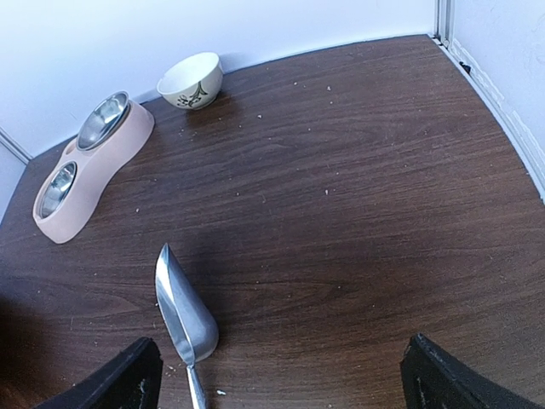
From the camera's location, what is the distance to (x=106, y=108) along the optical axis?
0.48m

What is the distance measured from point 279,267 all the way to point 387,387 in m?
0.15

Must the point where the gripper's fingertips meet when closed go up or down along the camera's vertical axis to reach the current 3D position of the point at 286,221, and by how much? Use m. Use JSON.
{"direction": "up", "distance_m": 0.034}

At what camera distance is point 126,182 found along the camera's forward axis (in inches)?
16.79

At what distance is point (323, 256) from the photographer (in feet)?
0.90

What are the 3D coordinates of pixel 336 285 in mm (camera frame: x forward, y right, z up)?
(256, 55, -76)

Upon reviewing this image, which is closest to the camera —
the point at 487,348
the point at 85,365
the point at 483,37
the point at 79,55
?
the point at 487,348

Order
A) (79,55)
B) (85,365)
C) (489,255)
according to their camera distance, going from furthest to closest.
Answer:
(79,55) → (85,365) → (489,255)

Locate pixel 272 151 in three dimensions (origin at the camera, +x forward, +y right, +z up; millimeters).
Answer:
(367, -5, 66)

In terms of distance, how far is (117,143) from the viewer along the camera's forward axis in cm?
43.3

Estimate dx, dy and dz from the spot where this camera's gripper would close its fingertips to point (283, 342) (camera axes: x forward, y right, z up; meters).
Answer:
(0.148, 0.005, -0.072)

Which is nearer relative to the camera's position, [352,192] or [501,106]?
[352,192]

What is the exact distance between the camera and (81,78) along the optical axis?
513 millimetres

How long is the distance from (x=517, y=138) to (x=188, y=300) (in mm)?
471

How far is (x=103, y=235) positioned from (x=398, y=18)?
0.64m

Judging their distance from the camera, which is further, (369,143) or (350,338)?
(369,143)

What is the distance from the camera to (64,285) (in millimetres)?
351

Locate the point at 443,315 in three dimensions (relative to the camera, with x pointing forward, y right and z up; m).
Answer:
(0.210, 0.145, -0.099)

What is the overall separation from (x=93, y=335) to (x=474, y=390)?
395 mm

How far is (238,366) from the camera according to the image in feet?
0.78

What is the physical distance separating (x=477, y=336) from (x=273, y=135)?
33.2 cm

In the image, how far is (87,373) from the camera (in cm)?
26.5

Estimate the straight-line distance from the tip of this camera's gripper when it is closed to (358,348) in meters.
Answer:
0.16

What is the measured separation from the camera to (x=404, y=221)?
268mm

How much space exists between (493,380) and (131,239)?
1.444ft

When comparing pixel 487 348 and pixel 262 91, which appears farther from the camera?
pixel 262 91

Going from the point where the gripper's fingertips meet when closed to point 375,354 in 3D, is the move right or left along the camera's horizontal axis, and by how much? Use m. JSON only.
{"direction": "right", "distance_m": 0.082}
